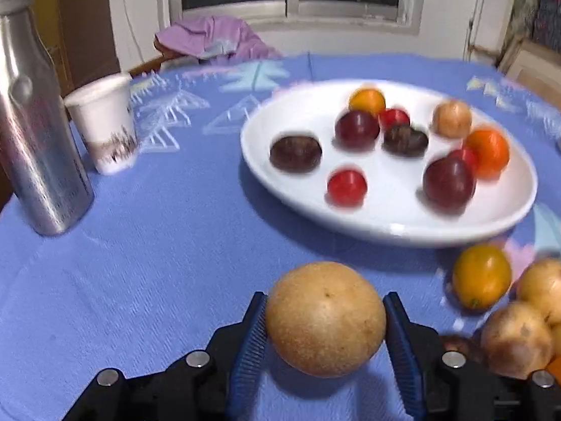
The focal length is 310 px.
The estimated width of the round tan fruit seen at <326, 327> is 44mm.
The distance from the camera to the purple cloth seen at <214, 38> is 872mm.
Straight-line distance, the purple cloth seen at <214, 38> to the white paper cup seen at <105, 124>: 863mm.
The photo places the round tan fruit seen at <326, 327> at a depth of 97mm.
